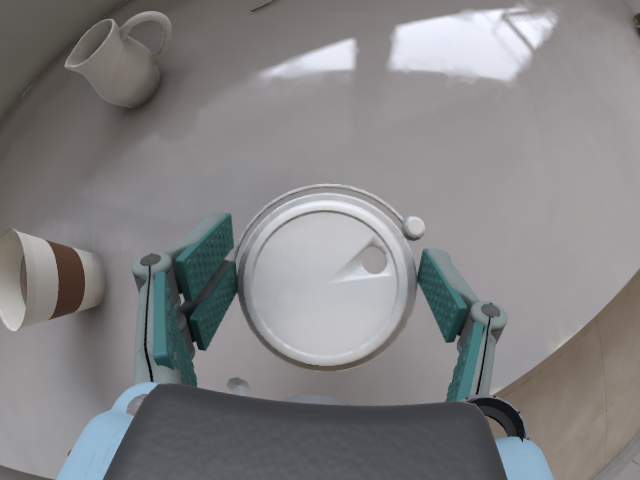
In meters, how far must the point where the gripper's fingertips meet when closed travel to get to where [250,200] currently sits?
0.136

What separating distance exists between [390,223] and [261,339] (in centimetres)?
8.7

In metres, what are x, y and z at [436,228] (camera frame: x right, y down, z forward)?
(0.097, -0.010, 0.227)

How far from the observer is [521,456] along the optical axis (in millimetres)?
29

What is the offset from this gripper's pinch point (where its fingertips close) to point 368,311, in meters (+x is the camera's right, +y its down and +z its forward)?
(0.019, 0.019, -0.004)

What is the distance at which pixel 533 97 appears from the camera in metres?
0.231

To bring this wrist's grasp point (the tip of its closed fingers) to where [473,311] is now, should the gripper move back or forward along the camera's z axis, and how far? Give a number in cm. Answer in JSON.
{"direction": "back", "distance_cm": 4.2}

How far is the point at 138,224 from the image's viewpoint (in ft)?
0.824

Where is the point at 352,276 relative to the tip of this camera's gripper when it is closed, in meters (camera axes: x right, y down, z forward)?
(0.012, 0.003, -0.001)

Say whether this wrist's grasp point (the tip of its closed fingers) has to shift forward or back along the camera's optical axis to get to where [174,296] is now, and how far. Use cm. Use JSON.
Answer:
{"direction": "back", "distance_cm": 4.1}

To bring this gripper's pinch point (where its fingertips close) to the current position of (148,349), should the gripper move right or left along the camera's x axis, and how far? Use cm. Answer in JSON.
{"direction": "left", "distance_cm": 4.1}

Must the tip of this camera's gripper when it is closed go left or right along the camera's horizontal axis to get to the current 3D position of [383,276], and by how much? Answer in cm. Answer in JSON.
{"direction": "right", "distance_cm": 2.6}

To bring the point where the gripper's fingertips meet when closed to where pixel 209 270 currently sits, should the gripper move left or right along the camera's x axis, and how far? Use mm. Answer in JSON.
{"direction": "left", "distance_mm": 48}

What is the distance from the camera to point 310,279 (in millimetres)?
132

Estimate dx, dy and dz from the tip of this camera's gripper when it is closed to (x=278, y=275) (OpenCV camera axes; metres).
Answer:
(-0.022, 0.003, 0.002)

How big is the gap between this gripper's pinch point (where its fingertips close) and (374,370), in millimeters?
135

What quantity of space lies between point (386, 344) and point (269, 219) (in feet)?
0.282

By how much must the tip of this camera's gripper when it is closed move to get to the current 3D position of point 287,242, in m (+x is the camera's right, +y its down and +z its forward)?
(-0.018, -0.013, 0.003)

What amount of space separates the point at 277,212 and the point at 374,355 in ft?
0.285

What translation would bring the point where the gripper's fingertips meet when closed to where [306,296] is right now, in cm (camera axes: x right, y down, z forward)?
(-0.9, 1.2, 0.0)
